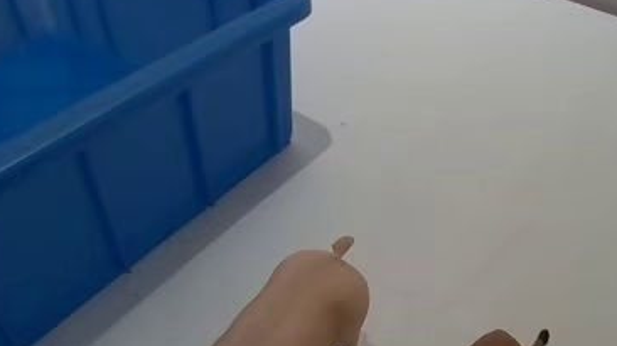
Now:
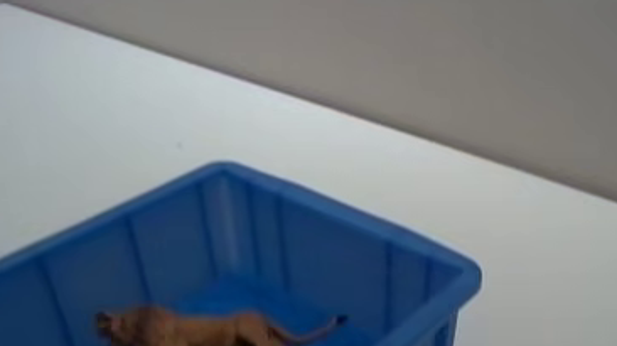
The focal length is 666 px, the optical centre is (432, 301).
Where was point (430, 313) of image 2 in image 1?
[247, 23]
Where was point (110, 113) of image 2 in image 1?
out of view
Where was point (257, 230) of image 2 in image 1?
out of view
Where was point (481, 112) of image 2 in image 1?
out of view
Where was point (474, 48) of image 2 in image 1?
out of view
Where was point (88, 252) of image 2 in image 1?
out of view
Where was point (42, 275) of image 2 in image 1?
out of view
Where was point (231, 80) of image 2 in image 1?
out of view
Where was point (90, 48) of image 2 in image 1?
out of view
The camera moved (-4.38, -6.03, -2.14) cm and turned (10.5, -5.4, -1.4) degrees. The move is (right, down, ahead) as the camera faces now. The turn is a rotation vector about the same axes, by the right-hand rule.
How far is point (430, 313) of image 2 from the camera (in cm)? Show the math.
Same point in image 1: (247, 23)
Lens distortion: small
With the camera's turn undone = (247, 23) rotated by (-10.5, 5.4, 1.4) degrees = (326, 158)
Shift in y = 158 - 313 = -155 px
Pixels from centre = 158 - 301 = -143 px
Depth = (focal length * move down - pixels from centre * move ahead) / shift = (666 * (-6.03) - (-143) * (-2.14)) / (-155) = (-4015.98 - 306.02) / (-155) = -4322 / (-155) = 27.9 cm
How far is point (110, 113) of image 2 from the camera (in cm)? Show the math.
Same point in image 1: out of view, so can't triangulate
Depth by eye: about 59.1 cm
